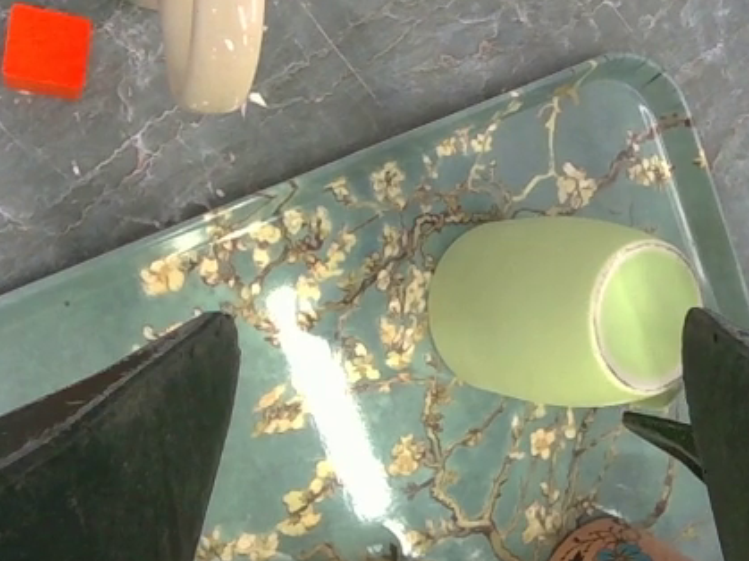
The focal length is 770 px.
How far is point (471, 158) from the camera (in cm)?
36.6
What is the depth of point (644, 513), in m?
0.412
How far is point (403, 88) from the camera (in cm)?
35.5
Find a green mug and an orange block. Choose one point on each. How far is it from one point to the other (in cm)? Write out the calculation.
Green mug: at (562, 293), depth ≈ 28.1 cm
Orange block: at (45, 52), depth ≈ 26.1 cm
Gap in the image plane ≈ 19.7 cm
Depth gap = 28.1 - 26.1 = 2.0 cm
Total distance = sqrt(gap in the image plane^2 + depth gap^2) = sqrt(19.7^2 + 2.0^2) = 19.8 cm
